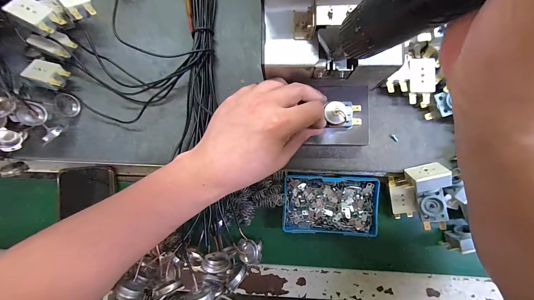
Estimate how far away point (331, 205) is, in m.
0.30
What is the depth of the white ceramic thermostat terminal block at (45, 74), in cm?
29.4
